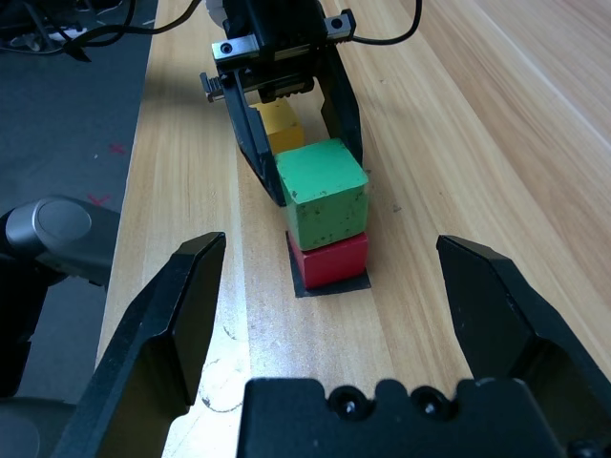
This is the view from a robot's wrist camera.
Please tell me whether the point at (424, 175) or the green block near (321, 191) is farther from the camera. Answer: The point at (424, 175)
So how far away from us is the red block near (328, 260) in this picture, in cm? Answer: 22.2 centimeters
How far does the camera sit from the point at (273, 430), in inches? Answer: 2.2 inches
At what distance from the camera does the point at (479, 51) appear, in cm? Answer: 40.4 centimeters
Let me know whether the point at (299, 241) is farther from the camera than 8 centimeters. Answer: Yes
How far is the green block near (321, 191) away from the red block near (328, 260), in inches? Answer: 2.0 inches
